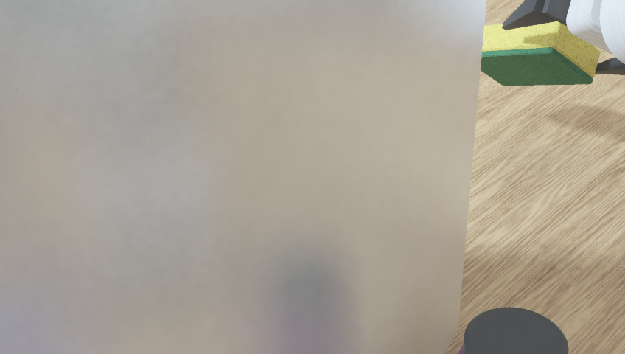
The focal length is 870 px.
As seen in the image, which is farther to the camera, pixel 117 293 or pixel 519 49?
pixel 519 49

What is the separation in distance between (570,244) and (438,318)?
0.196m

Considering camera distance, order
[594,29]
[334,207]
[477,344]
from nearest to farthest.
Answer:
[334,207]
[477,344]
[594,29]

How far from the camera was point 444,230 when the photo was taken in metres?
0.544

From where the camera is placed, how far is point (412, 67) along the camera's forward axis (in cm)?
42.3

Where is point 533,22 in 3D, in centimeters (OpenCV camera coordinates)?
(18.5, -12.9, 72.8)

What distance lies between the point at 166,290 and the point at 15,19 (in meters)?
0.111

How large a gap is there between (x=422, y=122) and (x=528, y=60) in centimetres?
37.2

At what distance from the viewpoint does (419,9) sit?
412mm

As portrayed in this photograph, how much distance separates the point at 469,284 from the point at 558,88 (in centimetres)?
36.1

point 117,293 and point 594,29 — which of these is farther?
point 594,29

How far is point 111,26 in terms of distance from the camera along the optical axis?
0.223 m

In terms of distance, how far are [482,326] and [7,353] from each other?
1.043 ft

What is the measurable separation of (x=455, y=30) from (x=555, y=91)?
20.54 inches

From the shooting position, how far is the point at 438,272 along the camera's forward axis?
0.556 metres

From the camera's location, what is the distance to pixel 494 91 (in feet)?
3.147

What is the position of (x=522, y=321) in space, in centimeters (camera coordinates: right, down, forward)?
(11.8, 8.1, 48.6)

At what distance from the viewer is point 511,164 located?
0.833m

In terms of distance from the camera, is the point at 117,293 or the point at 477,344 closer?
the point at 117,293

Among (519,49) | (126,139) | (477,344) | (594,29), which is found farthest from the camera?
(519,49)

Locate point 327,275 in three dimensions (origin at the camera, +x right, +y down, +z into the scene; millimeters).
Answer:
(7, 44, 393)

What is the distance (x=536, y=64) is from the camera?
0.796 meters

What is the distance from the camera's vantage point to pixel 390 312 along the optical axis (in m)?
0.489
